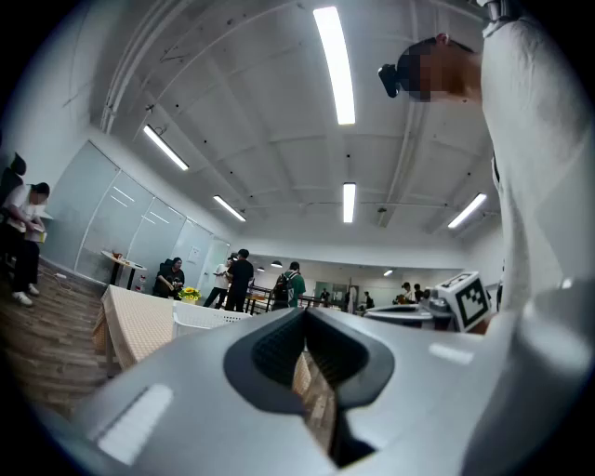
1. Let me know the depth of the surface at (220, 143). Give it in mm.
The depth is 2592 mm.
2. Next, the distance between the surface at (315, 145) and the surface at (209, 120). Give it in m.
About 2.236 m apart.
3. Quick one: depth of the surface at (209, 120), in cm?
I'd say 203.2 cm.
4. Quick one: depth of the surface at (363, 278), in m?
5.163 m or so.
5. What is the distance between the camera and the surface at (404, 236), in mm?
I'd estimate 3725 mm.
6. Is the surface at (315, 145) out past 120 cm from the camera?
Yes.
